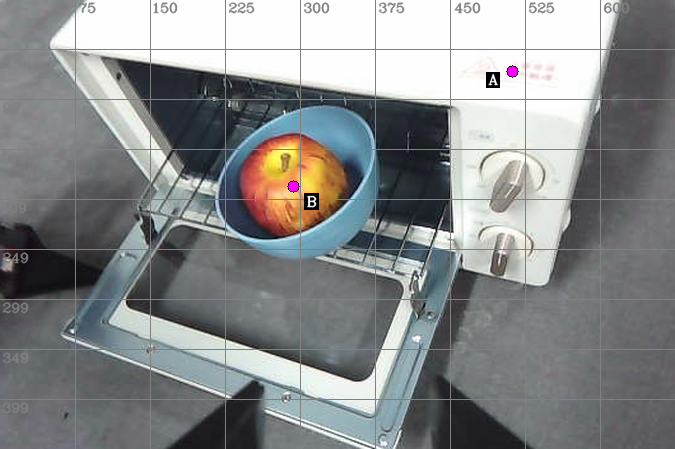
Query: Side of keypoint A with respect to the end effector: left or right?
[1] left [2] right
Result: [2]
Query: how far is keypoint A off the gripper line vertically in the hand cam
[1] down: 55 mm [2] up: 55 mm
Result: [2]
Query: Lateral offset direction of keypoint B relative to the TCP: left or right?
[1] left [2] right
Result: [1]
